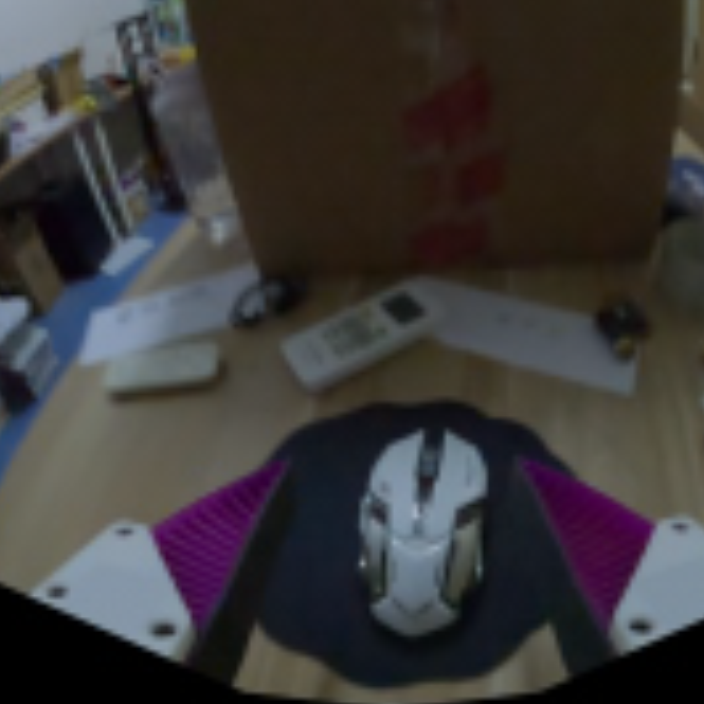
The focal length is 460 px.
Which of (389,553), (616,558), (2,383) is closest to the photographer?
(616,558)

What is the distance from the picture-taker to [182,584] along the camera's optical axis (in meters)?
0.089

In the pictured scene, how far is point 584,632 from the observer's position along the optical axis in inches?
2.86

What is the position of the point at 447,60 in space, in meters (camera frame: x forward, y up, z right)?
(0.295, 0.218, 0.069)

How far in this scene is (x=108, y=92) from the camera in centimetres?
184.5

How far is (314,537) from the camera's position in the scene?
0.909 ft

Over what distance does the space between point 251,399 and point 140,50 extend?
7.846 feet

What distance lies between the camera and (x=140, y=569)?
0.292 ft

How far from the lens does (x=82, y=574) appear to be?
8.2cm

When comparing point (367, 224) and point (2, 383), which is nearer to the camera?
point (367, 224)

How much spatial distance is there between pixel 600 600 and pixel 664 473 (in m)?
0.239

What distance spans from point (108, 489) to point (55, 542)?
0.237 ft

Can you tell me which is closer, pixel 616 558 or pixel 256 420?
pixel 616 558

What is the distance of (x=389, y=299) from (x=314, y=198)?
113 millimetres

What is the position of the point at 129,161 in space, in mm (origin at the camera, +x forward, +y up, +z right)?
(2307, 1053, -1324)

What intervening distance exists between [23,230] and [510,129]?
6.748 feet

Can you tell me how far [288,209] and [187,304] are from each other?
0.157 meters

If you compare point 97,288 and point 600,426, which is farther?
point 97,288

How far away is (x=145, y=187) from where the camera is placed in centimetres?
234.4

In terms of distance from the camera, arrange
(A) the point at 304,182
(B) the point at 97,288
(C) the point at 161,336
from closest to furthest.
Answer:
(A) the point at 304,182 < (C) the point at 161,336 < (B) the point at 97,288

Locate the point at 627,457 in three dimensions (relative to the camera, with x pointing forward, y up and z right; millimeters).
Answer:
(269, -78, 183)

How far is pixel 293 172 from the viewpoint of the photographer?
382 mm

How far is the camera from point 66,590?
74mm
